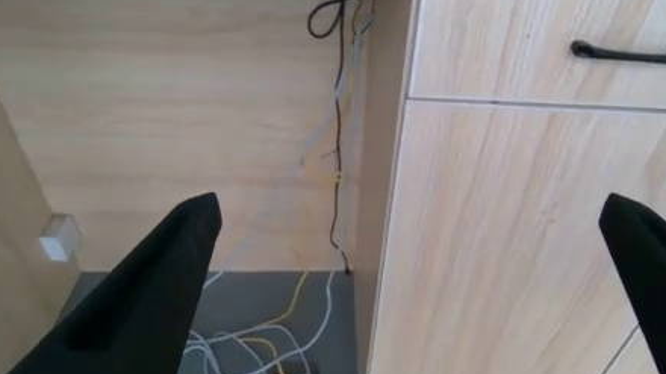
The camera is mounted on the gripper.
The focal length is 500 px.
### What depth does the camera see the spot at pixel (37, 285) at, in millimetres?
Somewhere near 1238 mm.

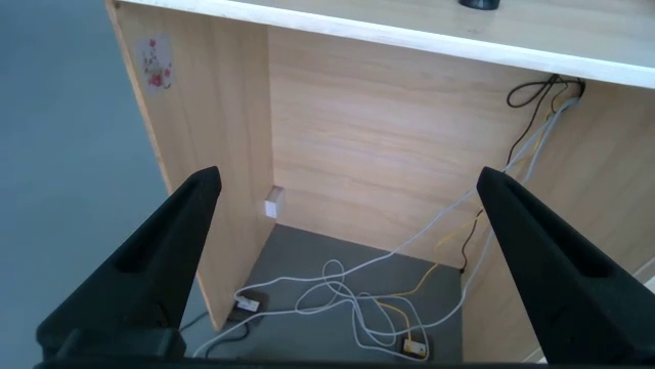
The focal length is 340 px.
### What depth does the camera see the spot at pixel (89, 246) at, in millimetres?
Somewhere near 1319 mm.

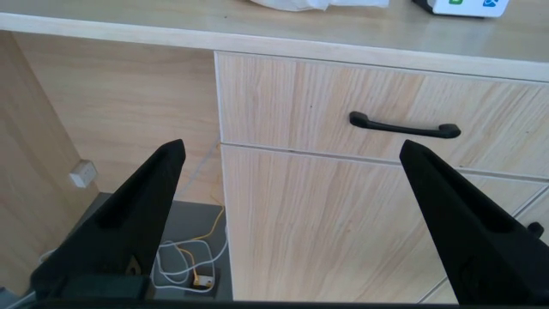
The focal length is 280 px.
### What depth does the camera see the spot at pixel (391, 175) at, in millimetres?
Somewhere near 398 mm.

